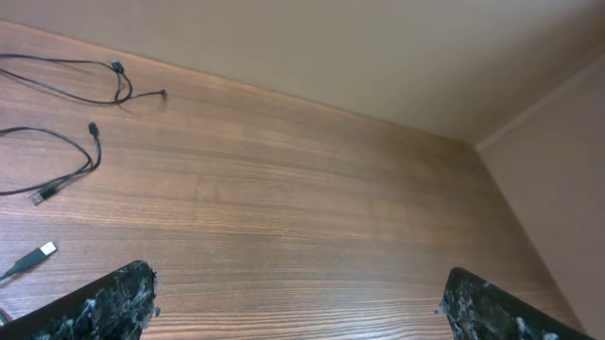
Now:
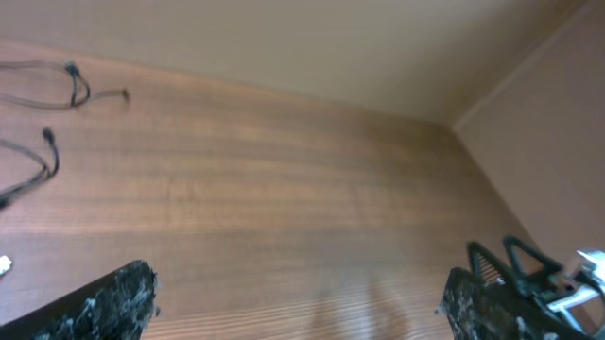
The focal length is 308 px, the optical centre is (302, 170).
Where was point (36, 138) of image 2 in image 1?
[83, 131]
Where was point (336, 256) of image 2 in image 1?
[348, 267]
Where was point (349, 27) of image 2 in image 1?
[381, 44]
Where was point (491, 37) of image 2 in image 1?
[524, 61]
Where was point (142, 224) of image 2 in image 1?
[170, 220]
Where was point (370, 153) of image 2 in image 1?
[390, 167]
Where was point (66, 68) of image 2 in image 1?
[112, 67]
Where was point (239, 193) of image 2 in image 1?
[261, 198]
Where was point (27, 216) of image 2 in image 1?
[72, 204]
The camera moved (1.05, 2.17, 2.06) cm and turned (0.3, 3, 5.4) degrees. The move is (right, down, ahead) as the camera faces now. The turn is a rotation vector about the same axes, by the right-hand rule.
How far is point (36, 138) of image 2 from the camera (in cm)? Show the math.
Same point in image 1: (83, 131)
Lens distortion: small
Without the rotation = (83, 131) rotated by (-0.3, -3, -5.4) degrees = (55, 153)
Disparity in x = 55 − 36 = 19 px
Pixels from centre = 55 − 302 = -247 px
Depth = (focal length × move right − pixels from centre × move ahead) / disparity = (308 × 1.05 − (-247) × 2.06) / 19 = (323.4 − (-508.82)) / 19 = 832.22 / 19 = 43.8 cm
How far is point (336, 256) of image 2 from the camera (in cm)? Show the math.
Same point in image 1: (348, 267)
Lens distortion: small
Without the rotation = (348, 267) rotated by (-0.3, -3, -5.4) degrees = (341, 264)
Disparity in y = 264 − 256 = 8 px, too small to triangulate
Depth ≈ 54.1 cm
